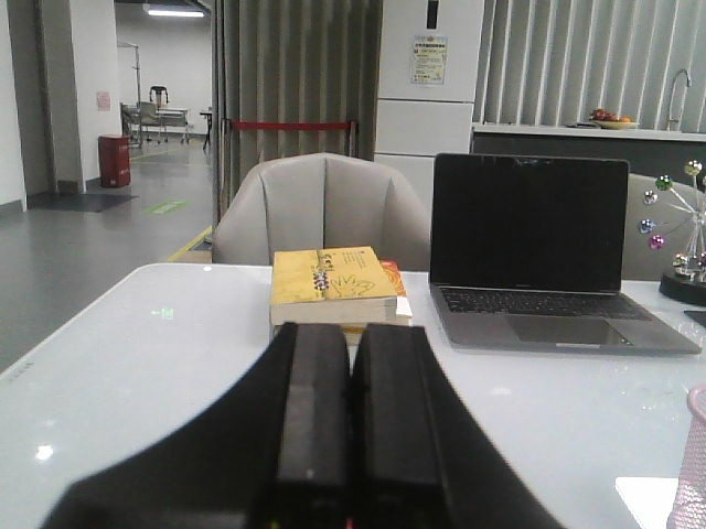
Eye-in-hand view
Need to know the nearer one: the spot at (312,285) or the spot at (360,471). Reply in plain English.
The closer one is the spot at (360,471).
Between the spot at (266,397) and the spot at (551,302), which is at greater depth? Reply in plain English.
The spot at (551,302) is the farther one.
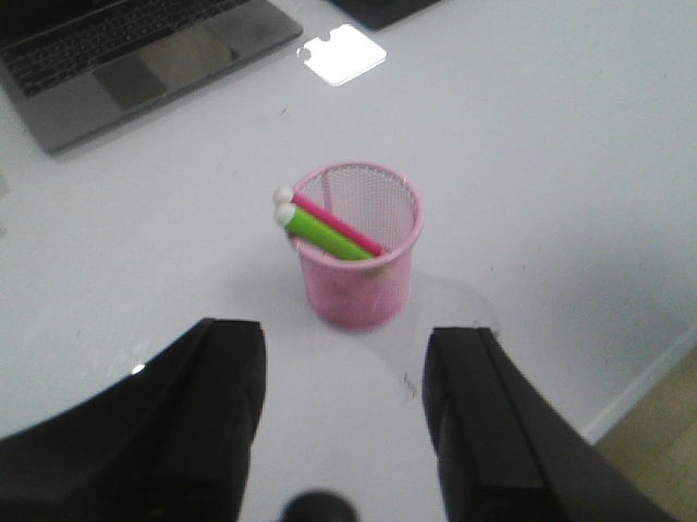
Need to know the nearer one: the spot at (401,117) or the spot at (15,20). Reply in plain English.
The closer one is the spot at (401,117).
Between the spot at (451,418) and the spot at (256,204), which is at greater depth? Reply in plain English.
The spot at (256,204) is the farther one.
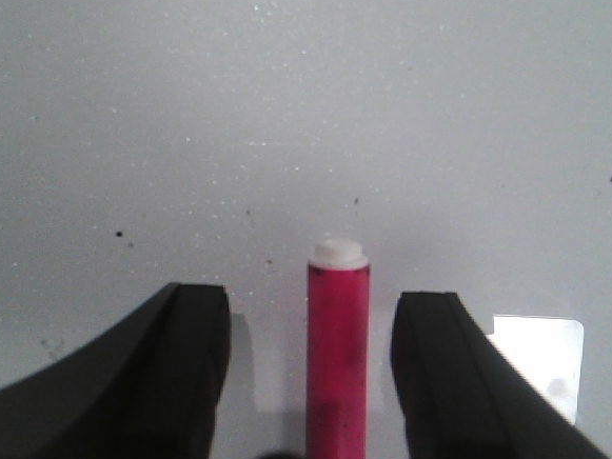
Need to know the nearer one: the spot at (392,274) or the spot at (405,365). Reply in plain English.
The closer one is the spot at (405,365).
